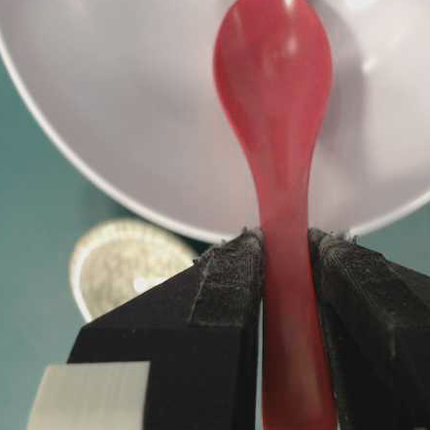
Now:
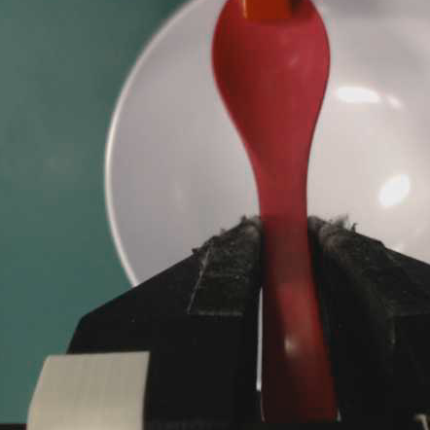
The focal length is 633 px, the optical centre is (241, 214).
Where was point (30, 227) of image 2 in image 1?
out of view
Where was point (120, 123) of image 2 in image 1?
out of view
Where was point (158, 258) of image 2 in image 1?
[63, 73]
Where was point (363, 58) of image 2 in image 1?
out of view
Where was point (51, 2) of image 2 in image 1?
out of view
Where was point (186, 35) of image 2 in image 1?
out of view
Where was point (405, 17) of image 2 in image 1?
out of view
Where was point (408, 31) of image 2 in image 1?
out of view
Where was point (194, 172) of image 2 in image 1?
out of view
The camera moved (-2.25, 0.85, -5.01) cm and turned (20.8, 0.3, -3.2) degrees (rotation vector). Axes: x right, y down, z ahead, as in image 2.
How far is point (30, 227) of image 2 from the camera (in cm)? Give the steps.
Same point in image 1: out of view, so can't triangulate
Estimated depth ≈ 32.3 cm
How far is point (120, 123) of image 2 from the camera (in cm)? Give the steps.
Same point in image 1: out of view, so can't triangulate
Estimated depth ≈ 23.7 cm
